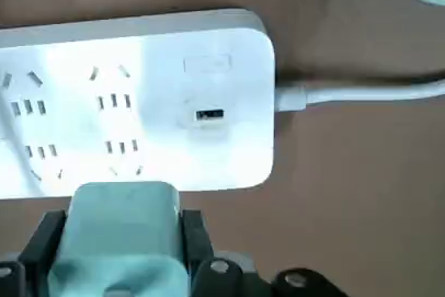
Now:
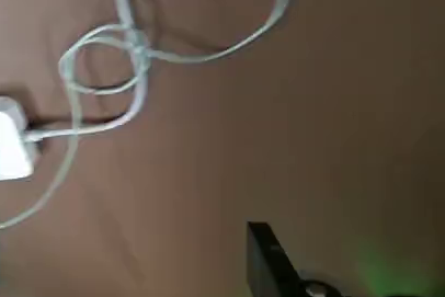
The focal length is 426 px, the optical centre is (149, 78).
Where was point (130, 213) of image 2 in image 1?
[385, 268]
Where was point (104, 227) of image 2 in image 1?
hidden
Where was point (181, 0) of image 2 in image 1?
out of view
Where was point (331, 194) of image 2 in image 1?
out of view
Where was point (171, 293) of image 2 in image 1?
out of view
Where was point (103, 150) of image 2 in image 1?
[390, 142]
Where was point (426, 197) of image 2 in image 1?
out of view
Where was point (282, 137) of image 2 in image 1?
out of view
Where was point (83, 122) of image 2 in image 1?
[378, 78]
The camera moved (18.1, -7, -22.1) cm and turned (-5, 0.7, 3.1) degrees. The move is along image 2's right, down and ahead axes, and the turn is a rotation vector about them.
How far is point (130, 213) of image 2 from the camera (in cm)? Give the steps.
Match in image 1: (385, 268)
Lens distortion: small
Corrected for the turn = (385, 268) rotated by (5, -0.7, -3.1) degrees = (379, 212)
Shift in x = 379 - 130 = 249 px
Pixels from centre = 379 - 149 = 230 px
Depth = (focal length · move right - pixels from centre · move ahead) / shift = (426 · 18.1 - 230 · (-22.1)) / 249 = (7710.6 - (-5083)) / 249 = 12793.6 / 249 = 51.4 cm
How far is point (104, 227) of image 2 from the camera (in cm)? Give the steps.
Match in image 1: hidden, so can't triangulate
Depth by eye ≈ 52.4 cm
